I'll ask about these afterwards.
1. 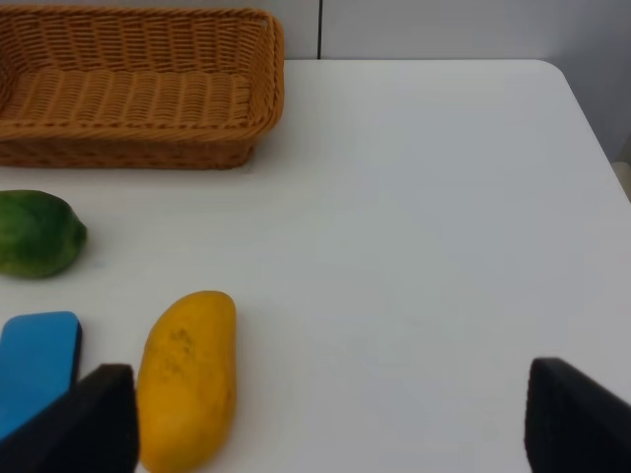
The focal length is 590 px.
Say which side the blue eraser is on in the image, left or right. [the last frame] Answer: Left
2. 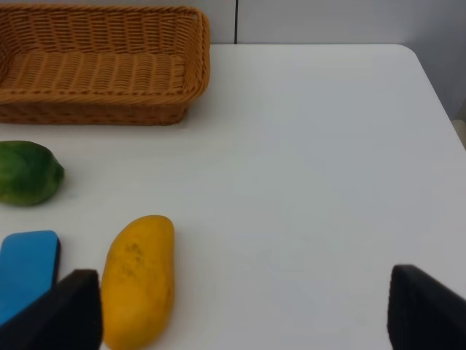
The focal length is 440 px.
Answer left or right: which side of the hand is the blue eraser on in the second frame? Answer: Left
